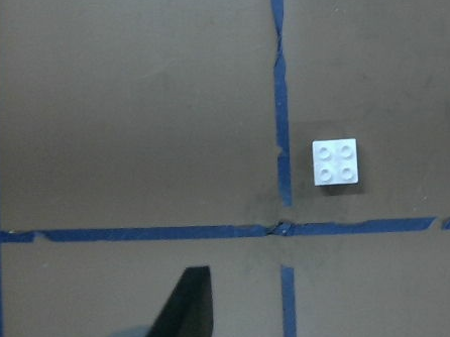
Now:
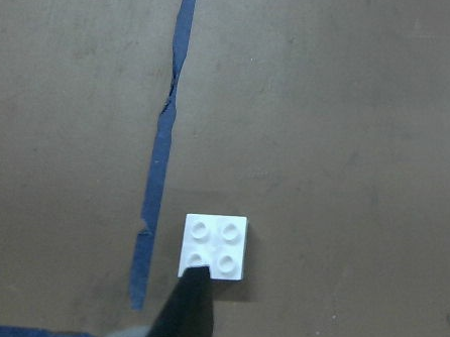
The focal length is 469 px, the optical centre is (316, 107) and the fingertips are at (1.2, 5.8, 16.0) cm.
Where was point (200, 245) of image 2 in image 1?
[326, 163]
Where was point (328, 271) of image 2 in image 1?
[417, 168]
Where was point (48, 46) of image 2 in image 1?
[177, 23]
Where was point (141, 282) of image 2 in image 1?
[287, 188]
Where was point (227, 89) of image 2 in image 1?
[321, 38]
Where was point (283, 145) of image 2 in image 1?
[371, 78]
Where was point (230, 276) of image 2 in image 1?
[350, 181]
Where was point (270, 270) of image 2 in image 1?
[376, 171]
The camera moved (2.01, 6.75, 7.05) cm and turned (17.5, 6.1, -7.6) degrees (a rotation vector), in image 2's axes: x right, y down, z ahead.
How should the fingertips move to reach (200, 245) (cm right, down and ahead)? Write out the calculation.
Same point in image 1: (326, 163)
Lens distortion: small
With the camera's turn undone = (326, 163) rotated by (-17.5, -6.1, 7.6) degrees = (256, 317)
Disparity in y = 317 - 245 = 72 px
Pixels from centre = 317 - 107 = 210 px
Depth = (focal length × move down - pixels from centre × move ahead) / disparity = (469 × 6.75 - 210 × 7.05) / 72 = (3165.75 - 1480.5) / 72 = 1685.25 / 72 = 23.4 cm
Right of the camera = (x - centre x) × depth / focal length = (200 - 316) × 23.4 / 469 = -5.8 cm
Down from the camera = (y - centre y) × depth / focal length = (245 - 107) × 23.4 / 469 = 6.9 cm
From the fingertips = (right, down, depth) - fingertips = (-5.8, 6.9, 23.4) - (1.2, 5.8, 16.0) = (-7.0, 1.1, 7.4) cm
If I closed now, would that point be between the fingertips? no
